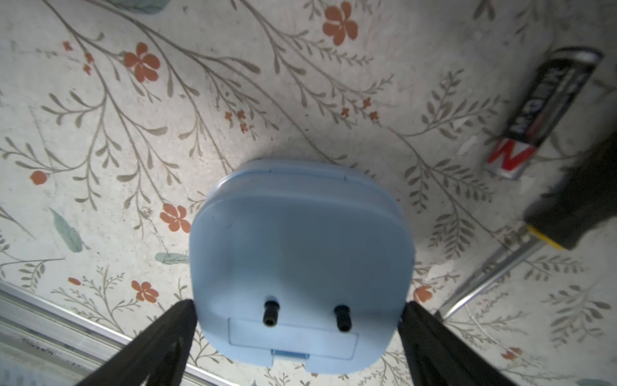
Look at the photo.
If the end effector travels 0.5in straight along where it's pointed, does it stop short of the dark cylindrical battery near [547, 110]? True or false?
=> true
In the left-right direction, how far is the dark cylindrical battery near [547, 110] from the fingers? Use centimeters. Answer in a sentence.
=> The lateral move that lines the hand up with the dark cylindrical battery near [547, 110] is 9.4cm right.
